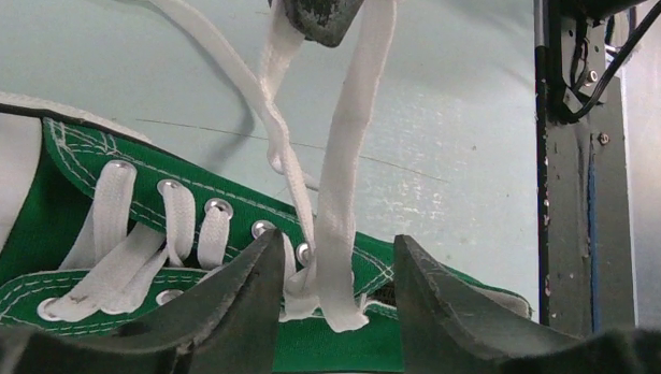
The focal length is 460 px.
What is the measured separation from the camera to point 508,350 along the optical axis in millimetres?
62

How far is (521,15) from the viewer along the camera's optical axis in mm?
369

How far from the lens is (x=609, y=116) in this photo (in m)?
0.411

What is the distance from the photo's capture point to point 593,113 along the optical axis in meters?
0.396

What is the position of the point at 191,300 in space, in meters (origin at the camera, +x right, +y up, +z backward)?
(-0.027, -0.022, -0.092)

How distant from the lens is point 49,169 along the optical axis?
5.75 inches

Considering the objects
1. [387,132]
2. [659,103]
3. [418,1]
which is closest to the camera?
[387,132]

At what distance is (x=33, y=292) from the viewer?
140 mm

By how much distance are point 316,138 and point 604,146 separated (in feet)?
0.954

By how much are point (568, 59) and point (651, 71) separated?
0.181 m

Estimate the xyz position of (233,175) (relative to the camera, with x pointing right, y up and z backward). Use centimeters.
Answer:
(-4.6, 0.5, -22.4)

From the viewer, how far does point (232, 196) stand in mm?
171

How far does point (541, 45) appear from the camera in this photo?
374 mm

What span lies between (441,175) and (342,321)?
16.6cm

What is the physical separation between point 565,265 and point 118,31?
0.338 m

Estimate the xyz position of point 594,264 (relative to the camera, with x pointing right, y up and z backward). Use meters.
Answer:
(0.216, -0.064, -0.369)

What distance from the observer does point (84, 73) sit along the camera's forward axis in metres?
0.196

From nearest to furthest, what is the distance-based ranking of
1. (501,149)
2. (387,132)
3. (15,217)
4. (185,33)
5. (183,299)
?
(183,299) < (15,217) < (185,33) < (387,132) < (501,149)

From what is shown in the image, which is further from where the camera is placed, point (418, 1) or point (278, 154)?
point (418, 1)

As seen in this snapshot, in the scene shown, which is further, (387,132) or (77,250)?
(387,132)

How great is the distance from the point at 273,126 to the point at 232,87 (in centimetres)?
2.8

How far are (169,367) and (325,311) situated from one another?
90mm

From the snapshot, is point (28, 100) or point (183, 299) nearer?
point (183, 299)
